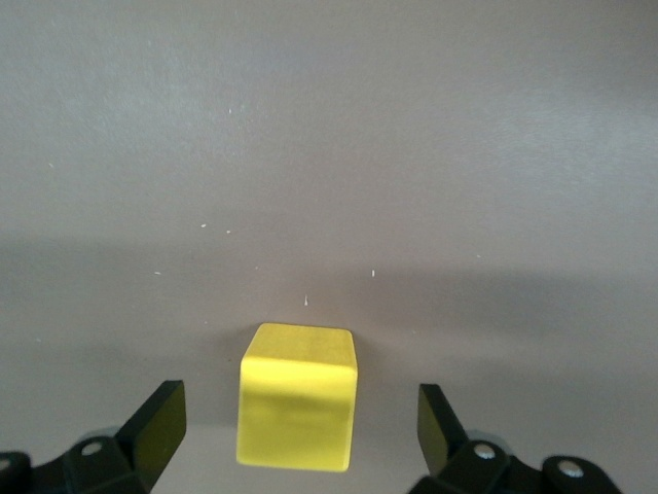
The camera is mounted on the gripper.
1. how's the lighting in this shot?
it's fairly dim and soft, with faint glare on the grey surface.
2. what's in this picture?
a yellow block sits on a plain grey surface between the two black fingers of a gripper.
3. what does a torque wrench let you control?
how tightly a bolt is turned
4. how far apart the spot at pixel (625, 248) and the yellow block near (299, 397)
About 17.9 centimeters apart.
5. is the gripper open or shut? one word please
open
